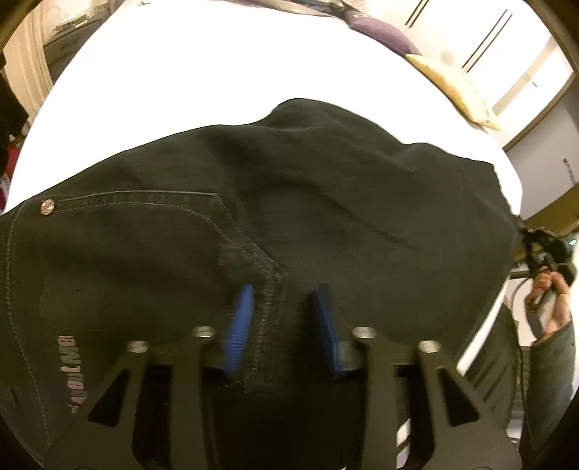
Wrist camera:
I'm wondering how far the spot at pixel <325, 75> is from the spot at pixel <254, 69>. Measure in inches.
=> ~5.1in
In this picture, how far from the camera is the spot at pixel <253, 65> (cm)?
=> ~27.0cm
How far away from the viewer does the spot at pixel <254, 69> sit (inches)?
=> ~10.4in
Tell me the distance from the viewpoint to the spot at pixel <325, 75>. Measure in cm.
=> ~31.2cm
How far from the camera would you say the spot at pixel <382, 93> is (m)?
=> ~0.352m
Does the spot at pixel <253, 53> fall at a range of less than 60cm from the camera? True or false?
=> true
